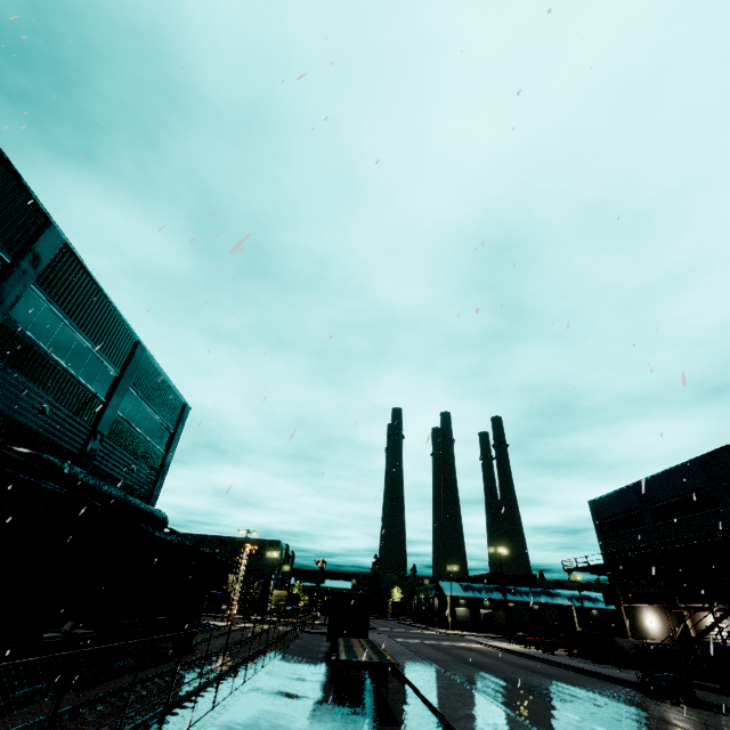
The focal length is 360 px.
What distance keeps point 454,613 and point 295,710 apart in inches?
2878

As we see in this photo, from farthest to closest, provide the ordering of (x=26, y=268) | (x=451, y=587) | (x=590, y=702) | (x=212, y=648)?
(x=451, y=587)
(x=212, y=648)
(x=590, y=702)
(x=26, y=268)

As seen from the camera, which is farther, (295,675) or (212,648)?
(212,648)

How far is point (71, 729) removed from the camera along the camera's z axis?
840 centimetres

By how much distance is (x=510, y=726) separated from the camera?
11.0 metres

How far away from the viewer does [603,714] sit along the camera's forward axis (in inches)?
574

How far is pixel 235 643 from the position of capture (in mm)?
23906

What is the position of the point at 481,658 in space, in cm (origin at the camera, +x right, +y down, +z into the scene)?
(966, 2428, 3017)

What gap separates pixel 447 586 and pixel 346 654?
6878 centimetres

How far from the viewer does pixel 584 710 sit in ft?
49.5

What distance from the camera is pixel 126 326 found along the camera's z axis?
2038 centimetres

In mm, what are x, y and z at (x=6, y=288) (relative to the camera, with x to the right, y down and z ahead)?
(-12938, -2777, 13164)

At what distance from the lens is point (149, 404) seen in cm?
2348

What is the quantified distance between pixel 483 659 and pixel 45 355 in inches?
1427

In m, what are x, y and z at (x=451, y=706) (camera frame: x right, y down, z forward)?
(3.02, 11.98, 12.80)

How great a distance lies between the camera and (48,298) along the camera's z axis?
15.2m

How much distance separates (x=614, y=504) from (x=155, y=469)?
4490cm

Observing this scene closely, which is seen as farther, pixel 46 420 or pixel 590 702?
pixel 590 702

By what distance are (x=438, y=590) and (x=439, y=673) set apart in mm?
62430

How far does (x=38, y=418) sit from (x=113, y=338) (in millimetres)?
5571

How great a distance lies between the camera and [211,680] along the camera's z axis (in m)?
13.2

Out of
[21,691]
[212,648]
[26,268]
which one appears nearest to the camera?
[21,691]

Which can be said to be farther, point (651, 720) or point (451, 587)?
point (451, 587)
